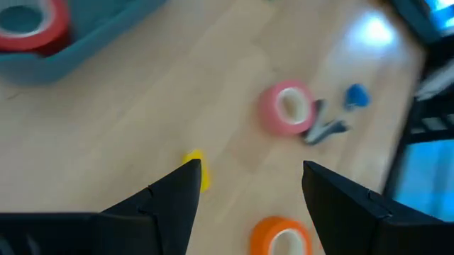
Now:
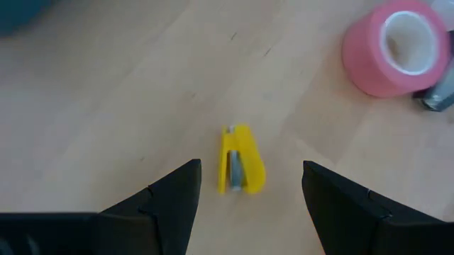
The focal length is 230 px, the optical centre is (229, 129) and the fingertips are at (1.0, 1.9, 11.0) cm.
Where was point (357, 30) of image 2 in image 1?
[266, 96]
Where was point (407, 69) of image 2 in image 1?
[294, 120]
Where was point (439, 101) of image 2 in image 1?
[311, 139]
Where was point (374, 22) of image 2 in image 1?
[274, 92]
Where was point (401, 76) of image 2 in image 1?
[289, 124]
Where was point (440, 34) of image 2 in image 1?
[310, 102]
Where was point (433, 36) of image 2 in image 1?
[306, 103]
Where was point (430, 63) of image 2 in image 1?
[304, 117]
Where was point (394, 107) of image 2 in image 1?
[288, 141]
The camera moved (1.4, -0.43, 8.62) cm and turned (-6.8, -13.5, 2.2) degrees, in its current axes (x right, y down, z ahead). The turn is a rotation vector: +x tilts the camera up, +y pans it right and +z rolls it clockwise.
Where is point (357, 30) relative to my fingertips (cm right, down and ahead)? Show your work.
Same point in image 1: (266, 96)
Lens distortion: small
Corrected for the turn = (266, 96) rotated by (6.8, 13.5, -2.2) degrees = (325, 61)
Disparity in x = 325 - 357 = -32 px
Pixels from centre = 325 - 229 = 96 px
Depth = (focal length × move right - pixels from centre × move ahead) / disparity = (230 × 1.4 - 96 × 8.62) / (-32) = (322 - 827.52) / (-32) = -505.52 / (-32) = 15.8 cm
Right of the camera = (x - centre x) × depth / focal length = (357 - 229) × 15.8 / 230 = 8.8 cm
Down from the camera = (y - centre y) × depth / focal length = (30 - 129) × 15.8 / 230 = -6.8 cm
From the fingertips = (right, down, depth) - fingertips = (8.8, -6.8, 15.8) - (1.0, 1.9, 11.0) = (7.8, -8.7, 4.8) cm
Between the fingers? no
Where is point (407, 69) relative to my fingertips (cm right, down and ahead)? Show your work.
Same point in image 1: (294, 120)
Lens distortion: small
Corrected for the turn = (294, 120) rotated by (6.8, 13.5, -2.2) degrees = (358, 86)
Disparity in x = 358 - 407 = -49 px
Pixels from centre = 358 - 229 = 129 px
Depth = (focal length × move right - pixels from centre × move ahead) / disparity = (230 × 1.4 - 129 × 8.62) / (-49) = (322 - 1111.98) / (-49) = -789.98 / (-49) = 16.1 cm
Right of the camera ≈ 12.6 cm
Down from the camera ≈ -4.3 cm
From the fingertips = (right, down, depth) - fingertips = (12.6, -4.3, 16.1) - (1.0, 1.9, 11.0) = (11.6, -6.2, 5.1) cm
Between the fingers? no
